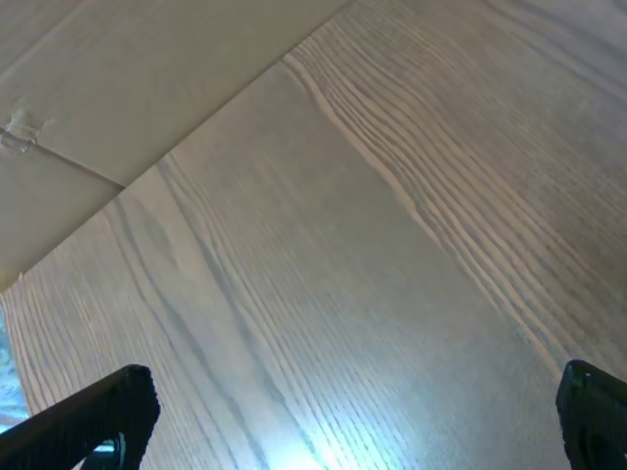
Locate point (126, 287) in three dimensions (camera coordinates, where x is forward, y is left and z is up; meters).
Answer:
(0.481, 0.204, -0.058)

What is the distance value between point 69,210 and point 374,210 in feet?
1.183

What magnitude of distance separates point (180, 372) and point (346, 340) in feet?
0.564

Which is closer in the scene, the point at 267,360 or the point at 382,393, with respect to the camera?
the point at 382,393

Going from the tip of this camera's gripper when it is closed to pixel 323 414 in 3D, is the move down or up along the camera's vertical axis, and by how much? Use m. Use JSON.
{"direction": "down", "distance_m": 0.119}

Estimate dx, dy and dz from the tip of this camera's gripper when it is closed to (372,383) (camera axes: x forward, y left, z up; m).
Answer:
(0.257, -0.043, -0.090)

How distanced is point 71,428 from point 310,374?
31.8 centimetres

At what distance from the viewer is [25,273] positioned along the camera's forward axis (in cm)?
54.6

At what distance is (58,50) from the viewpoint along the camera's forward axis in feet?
1.268

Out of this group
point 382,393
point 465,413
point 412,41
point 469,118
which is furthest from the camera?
point 412,41

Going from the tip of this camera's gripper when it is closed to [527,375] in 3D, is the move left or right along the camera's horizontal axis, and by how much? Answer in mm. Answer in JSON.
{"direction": "right", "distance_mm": 156}

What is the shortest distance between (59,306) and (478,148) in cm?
49.0

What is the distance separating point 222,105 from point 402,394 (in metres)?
0.376

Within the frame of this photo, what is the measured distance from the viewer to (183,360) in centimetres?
42.6

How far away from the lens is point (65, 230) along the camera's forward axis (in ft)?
1.746

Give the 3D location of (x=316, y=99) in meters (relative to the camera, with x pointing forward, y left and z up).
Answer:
(0.460, -0.004, 0.146)

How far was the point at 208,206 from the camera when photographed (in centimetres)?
47.2

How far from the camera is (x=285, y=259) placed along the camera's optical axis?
417 millimetres

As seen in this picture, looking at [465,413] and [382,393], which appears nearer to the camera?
[465,413]

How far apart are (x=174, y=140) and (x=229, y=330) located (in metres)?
0.241

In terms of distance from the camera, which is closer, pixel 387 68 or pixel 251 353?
pixel 251 353

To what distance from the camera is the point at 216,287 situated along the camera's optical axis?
437 mm

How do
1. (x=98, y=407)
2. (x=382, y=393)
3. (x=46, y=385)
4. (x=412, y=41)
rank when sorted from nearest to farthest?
(x=98, y=407), (x=382, y=393), (x=412, y=41), (x=46, y=385)

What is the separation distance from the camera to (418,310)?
35.5 centimetres

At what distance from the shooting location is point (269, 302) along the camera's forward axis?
16.14 inches

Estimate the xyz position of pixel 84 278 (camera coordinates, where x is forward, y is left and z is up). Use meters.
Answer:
(0.507, 0.263, -0.050)

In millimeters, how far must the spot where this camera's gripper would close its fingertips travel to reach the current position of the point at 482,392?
271
